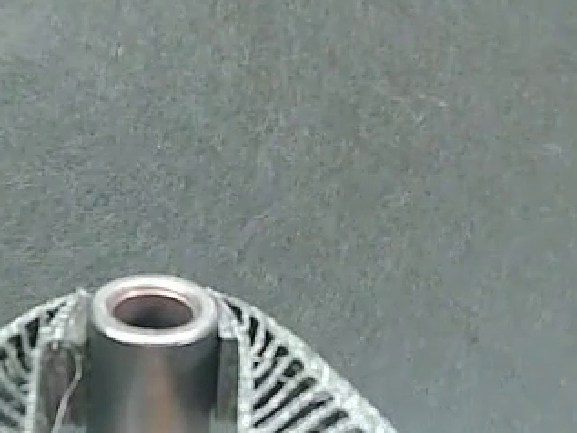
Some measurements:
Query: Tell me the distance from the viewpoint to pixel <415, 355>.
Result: around 26.0 cm
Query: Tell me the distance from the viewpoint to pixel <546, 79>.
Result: around 35.5 cm
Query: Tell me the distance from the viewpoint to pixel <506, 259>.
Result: around 29.8 cm
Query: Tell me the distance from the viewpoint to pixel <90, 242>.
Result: around 21.7 cm
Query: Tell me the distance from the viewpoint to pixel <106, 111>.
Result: around 23.7 cm
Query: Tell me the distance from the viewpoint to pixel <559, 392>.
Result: around 28.5 cm
